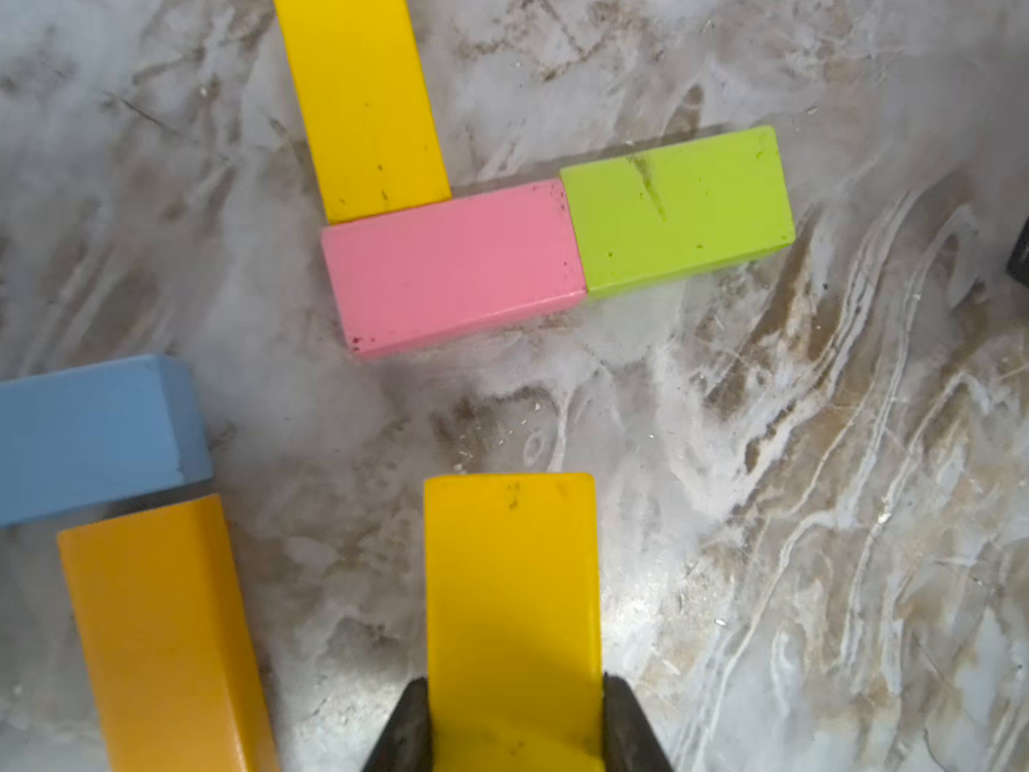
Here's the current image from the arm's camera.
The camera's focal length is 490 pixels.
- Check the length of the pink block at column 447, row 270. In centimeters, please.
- ~5.9 cm.
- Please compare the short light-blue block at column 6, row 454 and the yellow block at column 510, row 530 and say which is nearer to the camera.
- The yellow block.
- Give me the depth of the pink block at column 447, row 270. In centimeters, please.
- ~11.8 cm.
